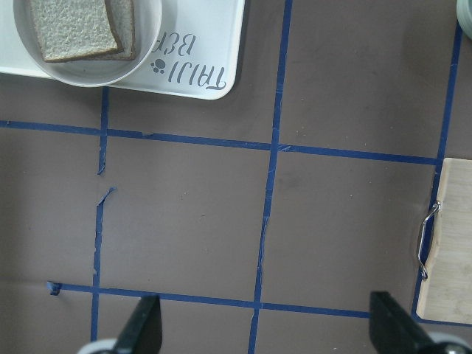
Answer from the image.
the bread at x=76, y=29 horizontal side vs hand: left
depth reading for the bread at x=76, y=29: 17 inches
wrist frame vert delta from the gripper axis to the bread at x=76, y=29: up by 8 inches
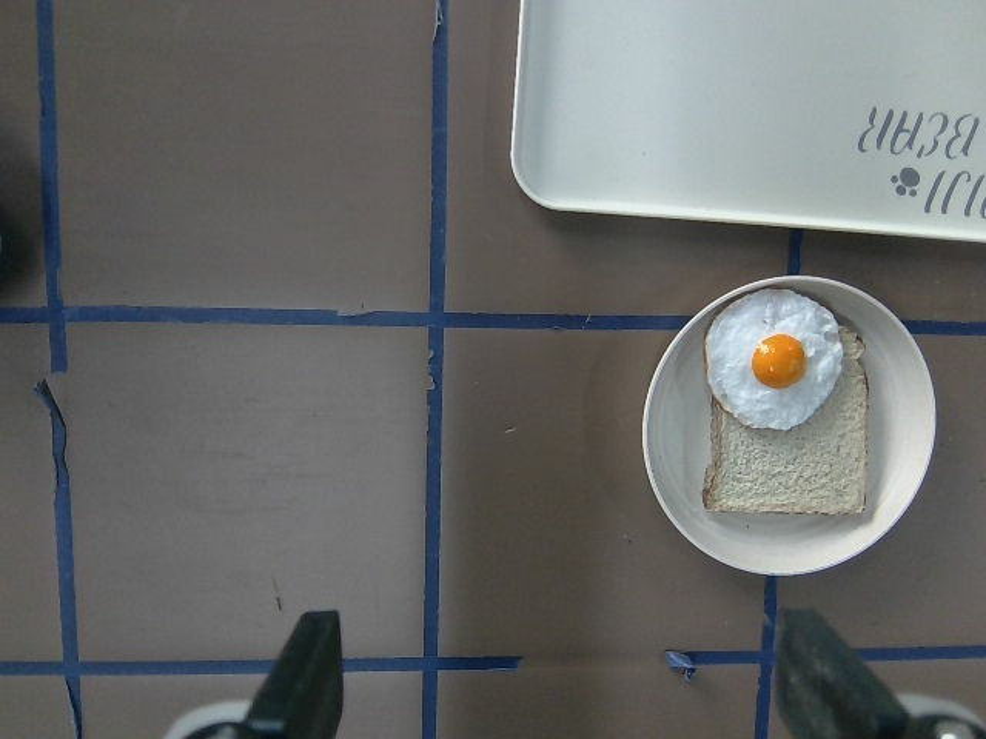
the bread horizontal side vs hand: right
depth reading for the bread: 19 inches
